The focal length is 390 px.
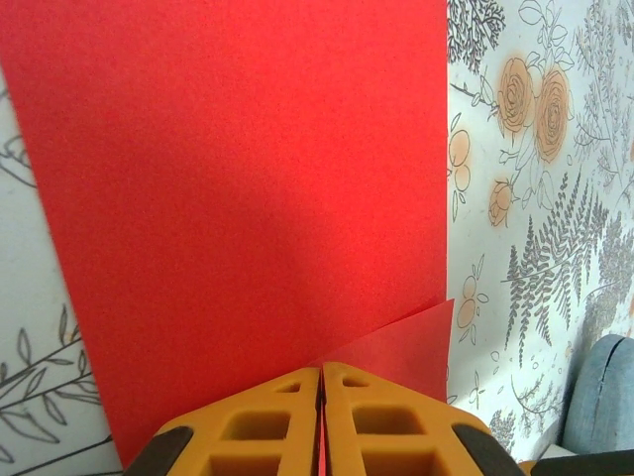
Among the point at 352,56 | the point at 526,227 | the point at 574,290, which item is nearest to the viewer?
the point at 352,56

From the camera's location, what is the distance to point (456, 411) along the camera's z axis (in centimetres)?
6.7

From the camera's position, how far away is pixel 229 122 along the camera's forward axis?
7.0 cm

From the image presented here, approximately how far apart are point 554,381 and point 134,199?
26.8 centimetres

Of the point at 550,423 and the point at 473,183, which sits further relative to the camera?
the point at 550,423

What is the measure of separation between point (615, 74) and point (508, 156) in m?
0.141

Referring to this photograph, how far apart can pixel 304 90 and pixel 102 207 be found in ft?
0.147

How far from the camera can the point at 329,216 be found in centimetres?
9.0

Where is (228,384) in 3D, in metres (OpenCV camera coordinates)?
(-0.017, 0.029, 0.078)

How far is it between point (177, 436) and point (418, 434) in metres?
0.038

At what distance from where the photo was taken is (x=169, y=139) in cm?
6.4

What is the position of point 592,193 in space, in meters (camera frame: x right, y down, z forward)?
(0.169, -0.027, 0.232)

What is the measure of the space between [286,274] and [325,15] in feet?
0.179

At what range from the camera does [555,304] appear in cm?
21.5

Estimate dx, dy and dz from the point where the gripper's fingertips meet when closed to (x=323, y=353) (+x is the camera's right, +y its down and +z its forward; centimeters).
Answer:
(0.1, -0.7, 0.2)

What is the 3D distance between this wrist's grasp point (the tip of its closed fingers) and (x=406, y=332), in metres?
0.036

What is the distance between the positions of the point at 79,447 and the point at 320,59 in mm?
83

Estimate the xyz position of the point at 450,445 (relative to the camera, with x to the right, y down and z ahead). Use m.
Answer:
(0.020, 0.031, 0.057)

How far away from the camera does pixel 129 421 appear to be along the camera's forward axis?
66mm

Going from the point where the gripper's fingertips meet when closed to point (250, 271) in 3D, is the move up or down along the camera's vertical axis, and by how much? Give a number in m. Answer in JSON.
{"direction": "up", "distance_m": 0.028}

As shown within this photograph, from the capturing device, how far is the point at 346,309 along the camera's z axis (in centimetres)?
9.8

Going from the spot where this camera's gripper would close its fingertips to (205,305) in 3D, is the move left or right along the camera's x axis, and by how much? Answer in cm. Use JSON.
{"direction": "left", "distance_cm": 2.2}

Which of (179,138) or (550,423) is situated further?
(550,423)

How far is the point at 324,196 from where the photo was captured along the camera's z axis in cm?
8.8

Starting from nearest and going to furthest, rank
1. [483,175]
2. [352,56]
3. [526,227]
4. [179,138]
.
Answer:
[179,138] → [352,56] → [483,175] → [526,227]

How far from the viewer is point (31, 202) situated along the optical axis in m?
0.053

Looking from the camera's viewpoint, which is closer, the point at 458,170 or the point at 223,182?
the point at 223,182
